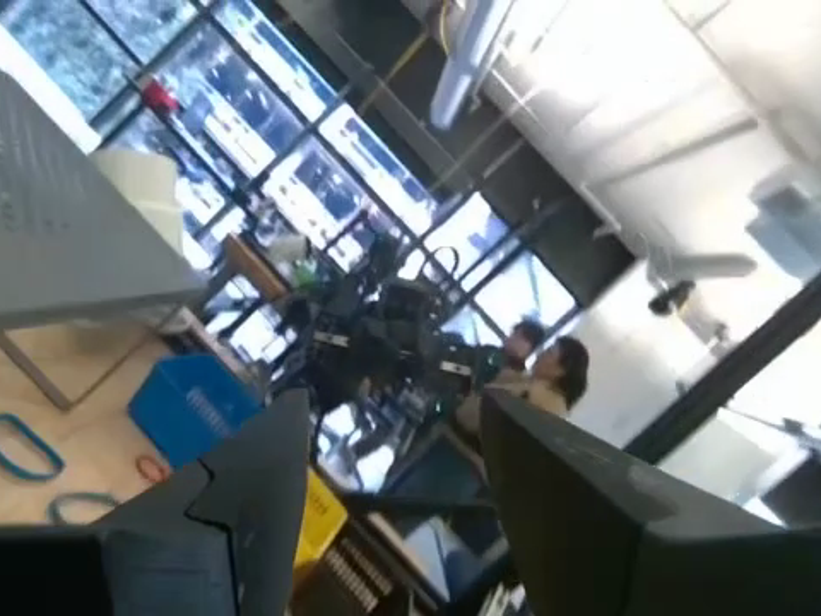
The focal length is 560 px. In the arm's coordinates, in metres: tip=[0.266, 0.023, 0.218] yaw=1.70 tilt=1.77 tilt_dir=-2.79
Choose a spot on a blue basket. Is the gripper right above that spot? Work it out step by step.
Blue basket: pixel (189, 418)
Where the gripper would land: below the image
Error right in the image: about -0.036 m
Error up in the image: about 0.389 m
Image right, in the arm's axes = (cos(yaw), sin(yaw)) = (cos(1.70), sin(1.70)) = (-0.129, 0.992)
Image up, in the arm's axes = (-sin(yaw), cos(yaw)) = (-0.992, -0.129)
Move = error right * image right + error up * image up = -0.036 * (-0.129, 0.992) + 0.389 * (-0.992, -0.129) = (-0.381, -0.086) m
Goal = tip + move = (0.266, 0.023) + (-0.381, -0.086) = (-0.115, -0.063) m
Length of the move = sqrt((-0.381)^2 + (-0.086)^2) = 0.391 m
Lined up (within 0.02 m)? 0.391 >= 0.02, so no
